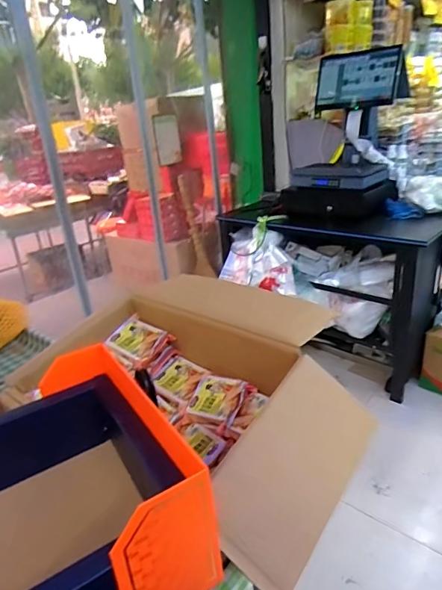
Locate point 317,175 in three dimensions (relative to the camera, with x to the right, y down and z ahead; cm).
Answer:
(42.1, -51.9, 183.5)

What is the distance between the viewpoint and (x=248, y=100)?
2363 mm

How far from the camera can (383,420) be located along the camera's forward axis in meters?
1.674

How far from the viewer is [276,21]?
206.2 cm

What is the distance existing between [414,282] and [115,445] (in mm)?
1305

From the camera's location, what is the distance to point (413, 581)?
109.8cm

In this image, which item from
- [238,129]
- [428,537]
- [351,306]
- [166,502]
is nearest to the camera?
[166,502]

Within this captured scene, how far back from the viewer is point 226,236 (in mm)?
2054

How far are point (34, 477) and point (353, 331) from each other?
4.898ft

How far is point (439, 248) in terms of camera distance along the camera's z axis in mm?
1588

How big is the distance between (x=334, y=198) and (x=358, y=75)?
1.790 feet

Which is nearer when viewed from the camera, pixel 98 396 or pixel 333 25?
pixel 98 396

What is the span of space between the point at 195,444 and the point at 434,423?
1.315m

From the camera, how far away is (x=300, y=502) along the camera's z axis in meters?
0.472

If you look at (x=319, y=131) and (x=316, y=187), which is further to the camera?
(x=319, y=131)

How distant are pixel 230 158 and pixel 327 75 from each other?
2.552 ft

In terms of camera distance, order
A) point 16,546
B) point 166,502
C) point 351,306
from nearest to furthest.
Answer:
point 166,502 → point 16,546 → point 351,306

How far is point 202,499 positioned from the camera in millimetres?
313

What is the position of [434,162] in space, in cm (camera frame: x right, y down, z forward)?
(96.9, -60.2, 191.3)

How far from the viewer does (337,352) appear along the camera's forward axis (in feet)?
6.781

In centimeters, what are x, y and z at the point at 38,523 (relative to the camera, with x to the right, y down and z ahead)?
(-20.3, 25.4, 46.8)

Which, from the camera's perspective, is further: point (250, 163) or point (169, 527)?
point (250, 163)

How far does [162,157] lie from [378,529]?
215.1cm
